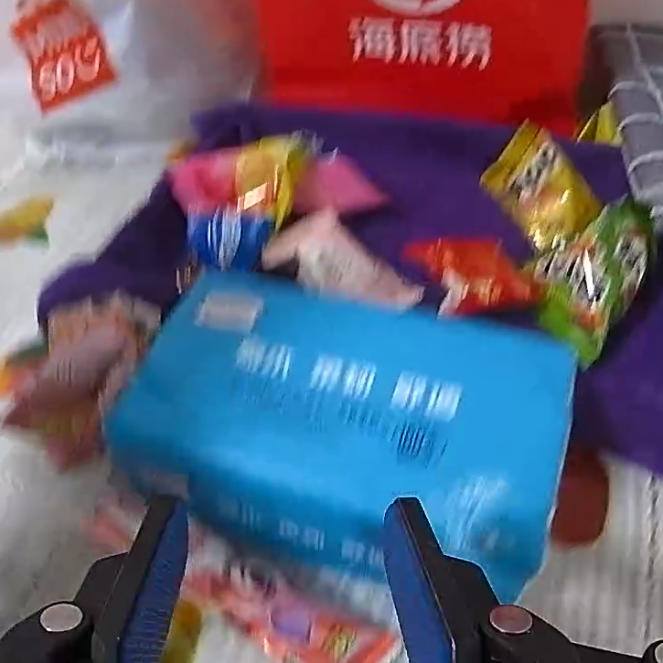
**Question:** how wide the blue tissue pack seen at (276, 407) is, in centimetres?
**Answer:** Something like 9.4 centimetres.

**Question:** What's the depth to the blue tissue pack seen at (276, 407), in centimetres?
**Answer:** 18.1 centimetres.

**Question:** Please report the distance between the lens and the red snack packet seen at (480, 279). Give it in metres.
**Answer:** 0.251 metres.

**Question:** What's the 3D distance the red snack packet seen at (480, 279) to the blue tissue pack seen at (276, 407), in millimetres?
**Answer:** Roughly 129 millimetres in a straight line.

